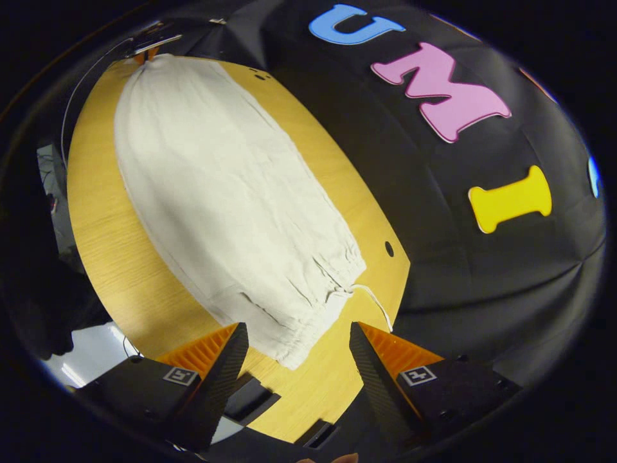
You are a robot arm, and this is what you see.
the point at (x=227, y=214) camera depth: 233 mm
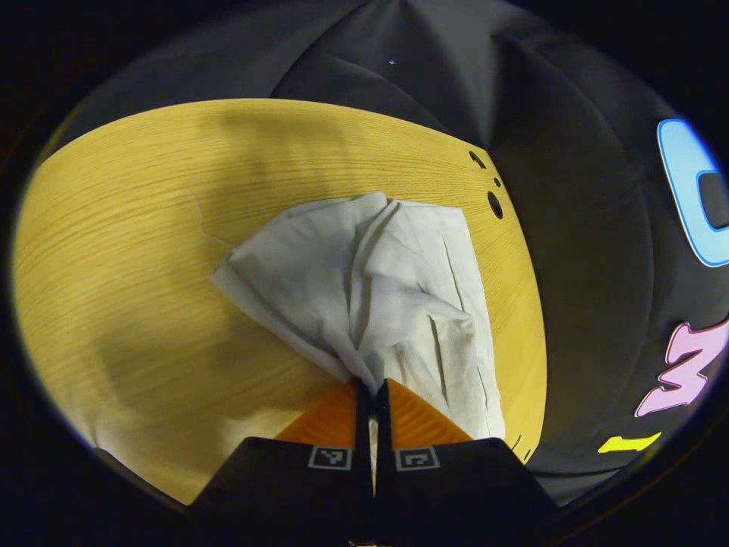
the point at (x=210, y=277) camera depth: 106 mm
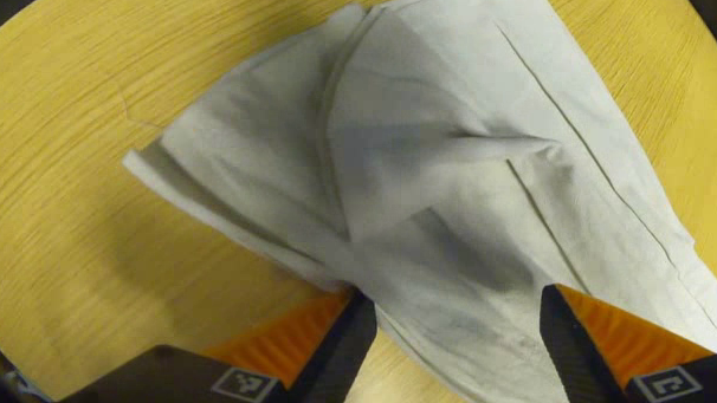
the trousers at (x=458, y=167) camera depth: 155 mm
